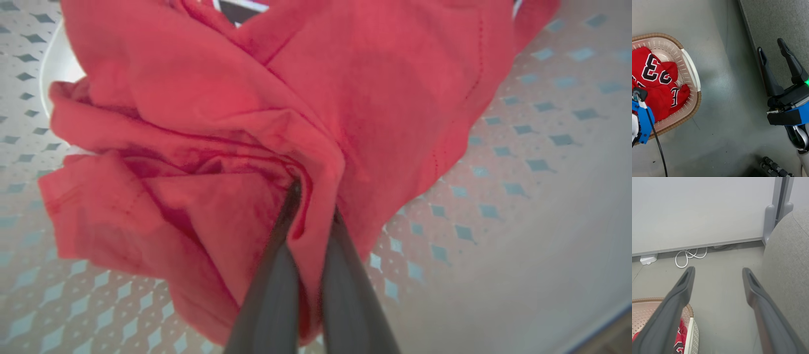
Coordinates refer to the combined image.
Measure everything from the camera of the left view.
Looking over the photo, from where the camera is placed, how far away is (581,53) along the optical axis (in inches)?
3.24

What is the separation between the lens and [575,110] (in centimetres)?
7.9

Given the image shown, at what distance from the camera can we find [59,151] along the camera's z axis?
13.7 centimetres

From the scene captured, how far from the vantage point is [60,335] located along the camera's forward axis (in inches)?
3.57

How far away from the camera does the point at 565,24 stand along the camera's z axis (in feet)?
0.295

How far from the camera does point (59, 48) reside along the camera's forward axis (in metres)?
0.133

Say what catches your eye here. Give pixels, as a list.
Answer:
- red clothing [197,99]

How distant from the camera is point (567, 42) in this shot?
8.8 cm
